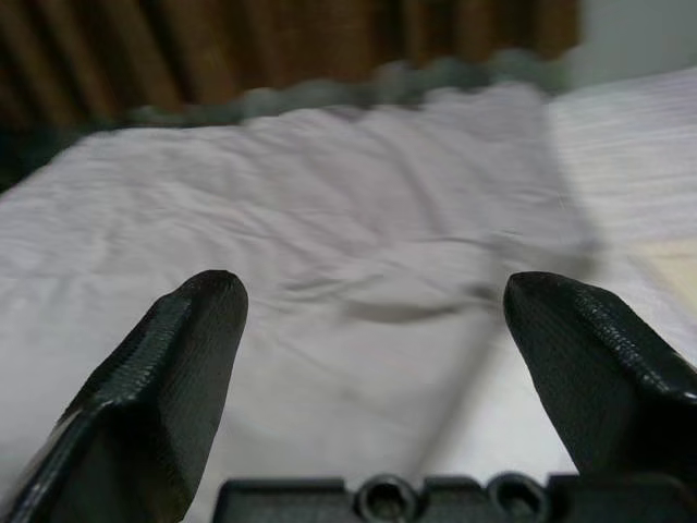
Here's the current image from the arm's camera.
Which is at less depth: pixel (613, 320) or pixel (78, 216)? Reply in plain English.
The closer one is pixel (613, 320).

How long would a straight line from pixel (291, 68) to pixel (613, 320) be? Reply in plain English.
Approximately 44.0 in.

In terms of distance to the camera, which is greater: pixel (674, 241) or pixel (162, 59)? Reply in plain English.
Pixel (162, 59) is the more distant one.

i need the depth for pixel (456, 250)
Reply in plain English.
19.0 in.

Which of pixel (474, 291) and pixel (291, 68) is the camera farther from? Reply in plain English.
I'd go with pixel (291, 68).

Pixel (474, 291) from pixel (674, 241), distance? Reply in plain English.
I'd say 12.1 in.

